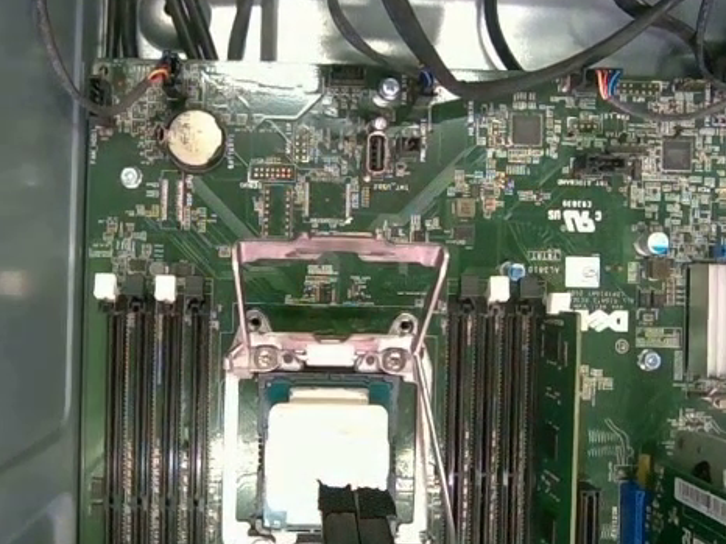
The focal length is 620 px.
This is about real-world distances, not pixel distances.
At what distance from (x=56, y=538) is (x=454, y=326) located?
0.532 ft

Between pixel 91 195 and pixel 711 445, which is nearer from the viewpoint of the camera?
pixel 711 445

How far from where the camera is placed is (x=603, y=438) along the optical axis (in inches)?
9.44

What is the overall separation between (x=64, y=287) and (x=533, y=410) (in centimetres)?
17.6

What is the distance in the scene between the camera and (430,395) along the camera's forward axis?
23.2 cm

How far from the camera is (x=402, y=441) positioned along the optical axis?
230 mm

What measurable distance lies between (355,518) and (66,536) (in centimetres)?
13.7

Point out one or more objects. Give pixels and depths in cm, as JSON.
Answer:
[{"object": "cpu", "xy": [324, 454], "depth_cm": 21.8}]

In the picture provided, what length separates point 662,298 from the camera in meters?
0.241

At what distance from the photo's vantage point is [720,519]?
0.623 feet

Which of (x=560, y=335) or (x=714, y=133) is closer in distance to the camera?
(x=560, y=335)

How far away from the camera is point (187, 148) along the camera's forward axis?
220 millimetres

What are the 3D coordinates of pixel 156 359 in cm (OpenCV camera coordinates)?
(-7.6, 3.2, 22.1)

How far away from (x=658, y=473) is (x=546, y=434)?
41 mm

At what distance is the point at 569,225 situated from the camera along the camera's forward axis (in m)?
0.239

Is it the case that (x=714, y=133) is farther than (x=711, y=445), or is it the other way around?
(x=714, y=133)

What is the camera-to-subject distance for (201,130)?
0.220 m

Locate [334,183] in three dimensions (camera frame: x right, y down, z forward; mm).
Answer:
(-11, -33, 231)
